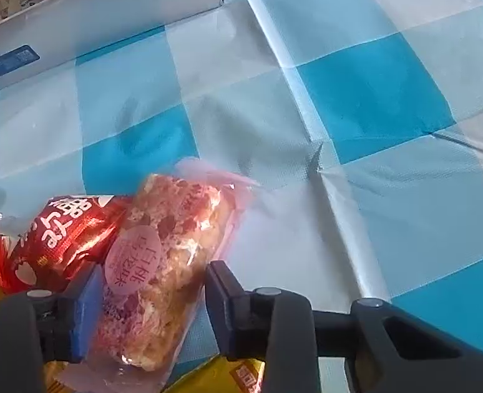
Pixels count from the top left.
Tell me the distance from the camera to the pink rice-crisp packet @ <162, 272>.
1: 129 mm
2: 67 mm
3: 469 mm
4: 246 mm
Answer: 1
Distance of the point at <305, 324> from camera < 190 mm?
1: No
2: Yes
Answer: 2
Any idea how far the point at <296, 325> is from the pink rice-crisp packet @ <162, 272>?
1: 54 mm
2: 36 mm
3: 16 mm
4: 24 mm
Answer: 1
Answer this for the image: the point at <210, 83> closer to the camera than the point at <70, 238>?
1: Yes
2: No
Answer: 2
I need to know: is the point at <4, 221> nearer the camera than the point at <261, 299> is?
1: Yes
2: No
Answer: 2
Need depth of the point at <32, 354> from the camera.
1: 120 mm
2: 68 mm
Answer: 2
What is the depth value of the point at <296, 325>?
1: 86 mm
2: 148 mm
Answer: 1
